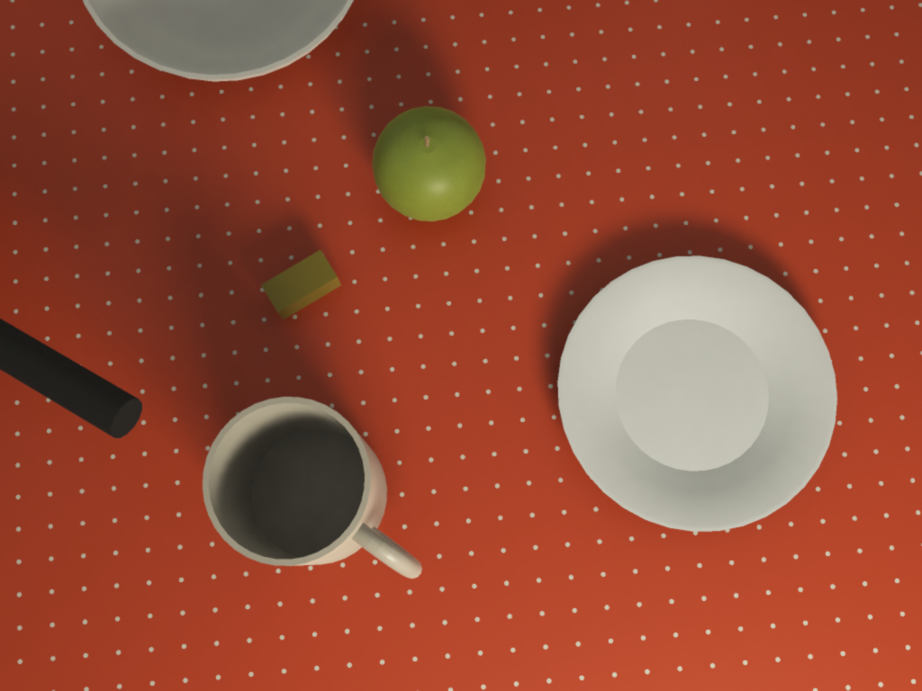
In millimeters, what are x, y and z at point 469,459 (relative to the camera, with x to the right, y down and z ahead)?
(5, 67, 641)

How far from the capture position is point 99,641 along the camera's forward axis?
2.041ft

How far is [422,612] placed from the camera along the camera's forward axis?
0.625 meters

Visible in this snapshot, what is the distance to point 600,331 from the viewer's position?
0.642m

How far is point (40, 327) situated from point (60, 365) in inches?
5.39

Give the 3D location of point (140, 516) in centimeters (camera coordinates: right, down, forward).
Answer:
(-18.7, 10.0, 63.5)

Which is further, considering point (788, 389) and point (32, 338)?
point (788, 389)

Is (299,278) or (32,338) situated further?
(299,278)

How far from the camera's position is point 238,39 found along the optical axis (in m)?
0.688

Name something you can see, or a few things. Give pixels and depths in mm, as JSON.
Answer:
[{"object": "block", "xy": [301, 284], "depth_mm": 641}]

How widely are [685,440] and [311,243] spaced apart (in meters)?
0.254

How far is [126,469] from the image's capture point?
0.641m

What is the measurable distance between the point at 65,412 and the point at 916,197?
0.532 meters

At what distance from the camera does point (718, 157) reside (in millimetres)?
677

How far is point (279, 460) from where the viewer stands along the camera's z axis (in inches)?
25.10

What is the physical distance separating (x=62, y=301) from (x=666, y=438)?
0.371 metres

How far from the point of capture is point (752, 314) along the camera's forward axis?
2.121 ft

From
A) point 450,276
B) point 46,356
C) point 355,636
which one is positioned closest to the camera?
point 46,356
